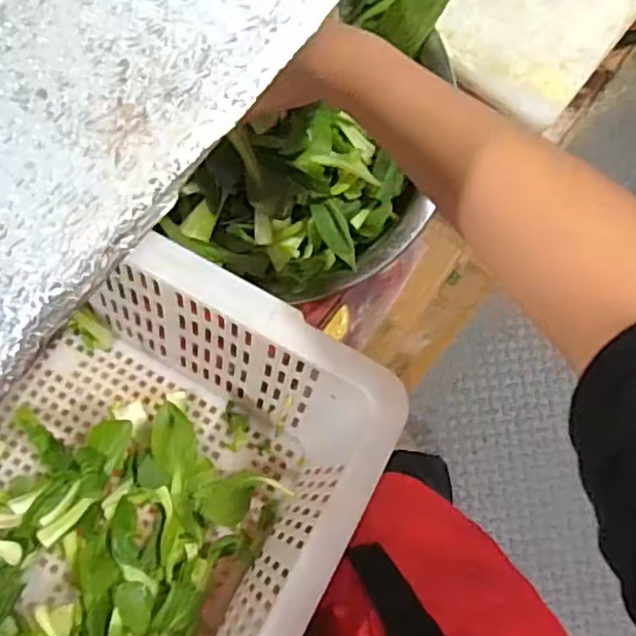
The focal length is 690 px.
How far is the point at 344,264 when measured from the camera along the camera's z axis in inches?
21.99

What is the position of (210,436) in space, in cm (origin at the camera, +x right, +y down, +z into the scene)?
(-10.2, 11.0, 65.1)

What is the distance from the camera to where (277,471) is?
649 mm

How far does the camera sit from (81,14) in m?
0.20

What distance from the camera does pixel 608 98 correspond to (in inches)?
55.03

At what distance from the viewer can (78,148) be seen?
0.630ft

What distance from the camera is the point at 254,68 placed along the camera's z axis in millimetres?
191

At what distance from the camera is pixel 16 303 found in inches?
7.46

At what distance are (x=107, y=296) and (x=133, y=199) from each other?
0.43 m

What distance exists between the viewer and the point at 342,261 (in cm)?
56.1

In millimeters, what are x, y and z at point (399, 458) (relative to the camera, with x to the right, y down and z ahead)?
(145, 252, 1253)

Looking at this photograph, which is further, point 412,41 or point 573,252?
point 412,41

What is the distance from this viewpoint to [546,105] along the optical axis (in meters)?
0.65

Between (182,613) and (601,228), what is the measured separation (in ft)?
1.48

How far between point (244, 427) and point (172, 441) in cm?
8.6

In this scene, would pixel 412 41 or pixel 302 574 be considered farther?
pixel 412 41

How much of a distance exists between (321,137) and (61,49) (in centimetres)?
34.4

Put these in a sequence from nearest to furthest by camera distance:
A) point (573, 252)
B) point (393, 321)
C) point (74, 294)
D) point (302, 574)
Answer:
point (74, 294), point (573, 252), point (302, 574), point (393, 321)

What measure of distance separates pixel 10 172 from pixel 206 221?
1.201 ft

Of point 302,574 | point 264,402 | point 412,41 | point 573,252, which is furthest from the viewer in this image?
point 264,402

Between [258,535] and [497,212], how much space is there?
0.42m

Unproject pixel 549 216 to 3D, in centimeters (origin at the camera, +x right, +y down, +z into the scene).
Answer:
(9.9, -4.4, 29.6)

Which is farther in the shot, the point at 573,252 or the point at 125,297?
the point at 125,297
